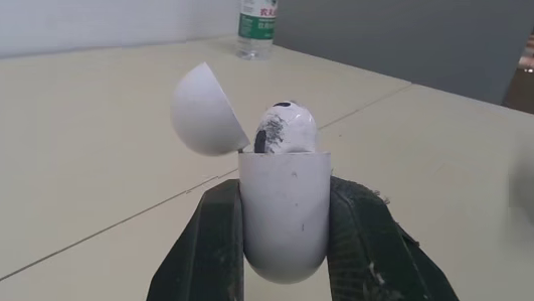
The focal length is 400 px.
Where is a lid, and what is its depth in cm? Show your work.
Location: (204, 119)
Endpoints: (183, 78), (221, 154)
Apparent span = √((221 − 183)² + (154 − 78)²) = 85 px
Real span ≈ 2.0 cm
Distance = focal length × real span / apparent span = 400 × 2.0 / 85 = 9.4 cm
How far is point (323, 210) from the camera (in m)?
0.081
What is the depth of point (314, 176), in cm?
8.0
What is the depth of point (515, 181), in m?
0.366
